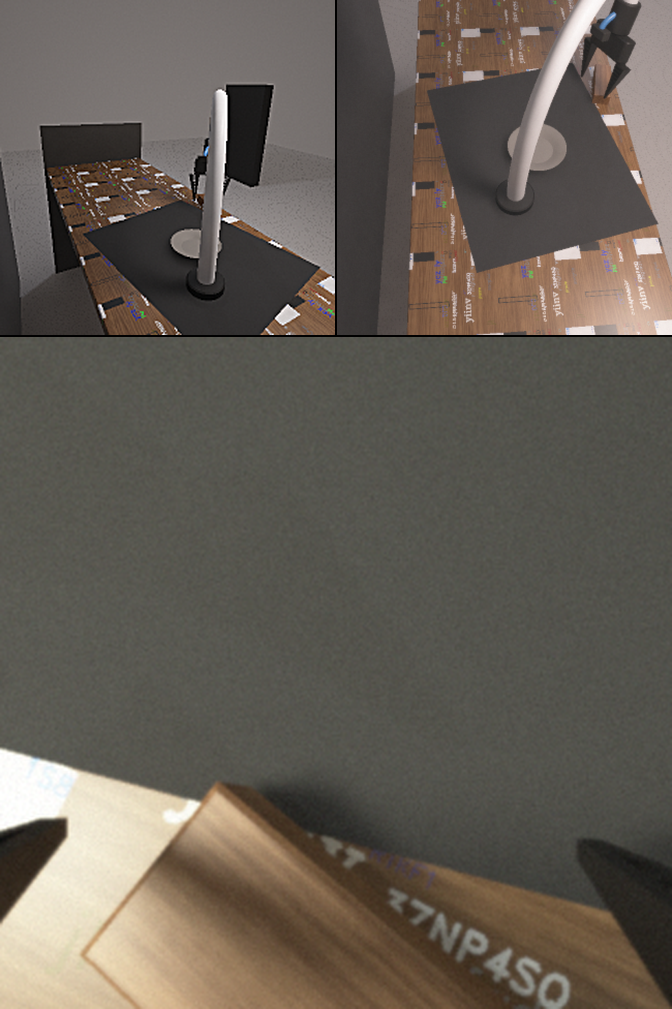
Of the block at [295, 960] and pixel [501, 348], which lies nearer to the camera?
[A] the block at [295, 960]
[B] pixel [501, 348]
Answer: [A] the block at [295, 960]
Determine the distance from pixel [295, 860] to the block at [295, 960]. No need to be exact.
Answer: 18 millimeters
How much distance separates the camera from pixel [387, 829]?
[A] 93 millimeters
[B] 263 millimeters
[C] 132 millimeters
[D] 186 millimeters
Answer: [D] 186 millimeters
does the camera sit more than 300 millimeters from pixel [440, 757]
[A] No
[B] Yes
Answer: [A] No
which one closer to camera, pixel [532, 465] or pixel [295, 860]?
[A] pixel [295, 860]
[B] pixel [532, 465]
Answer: [A] pixel [295, 860]
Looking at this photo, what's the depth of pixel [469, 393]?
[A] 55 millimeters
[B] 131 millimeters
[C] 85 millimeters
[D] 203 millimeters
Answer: [D] 203 millimeters
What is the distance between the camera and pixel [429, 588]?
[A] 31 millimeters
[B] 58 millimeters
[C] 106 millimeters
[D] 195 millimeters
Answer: [D] 195 millimeters
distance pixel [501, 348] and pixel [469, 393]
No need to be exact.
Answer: 15 millimeters
